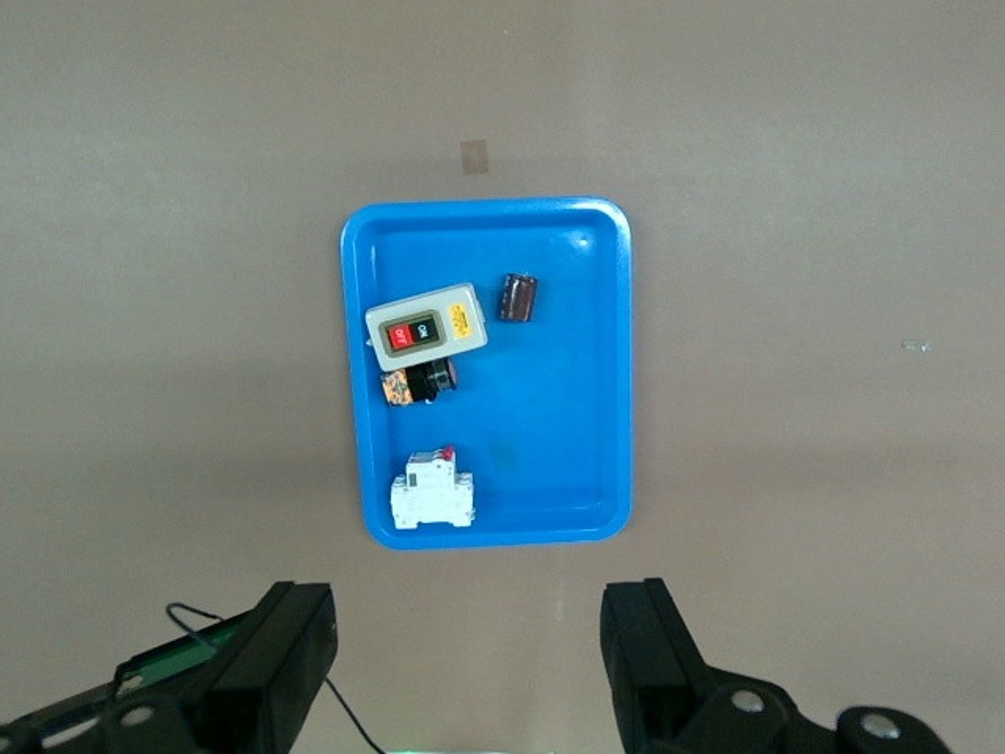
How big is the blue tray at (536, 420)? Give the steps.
Physical size: about 33.1 cm
Edges: (483, 201), (499, 545)
Size in the image = sqrt((499 - 483)^2 + (545 - 201)^2) = 344 px
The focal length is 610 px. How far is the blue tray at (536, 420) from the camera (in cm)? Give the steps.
Distance from the camera = focal length * physical size / size in the image = 610 * 33.1 / 344 = 58.7 cm
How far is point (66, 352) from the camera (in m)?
0.589
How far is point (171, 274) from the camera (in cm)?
57.7
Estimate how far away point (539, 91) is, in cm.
55.4
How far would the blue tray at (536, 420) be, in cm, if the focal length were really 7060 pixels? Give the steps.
Distance from the camera = focal length * physical size / size in the image = 7060 * 33.1 / 344 = 679.3 cm
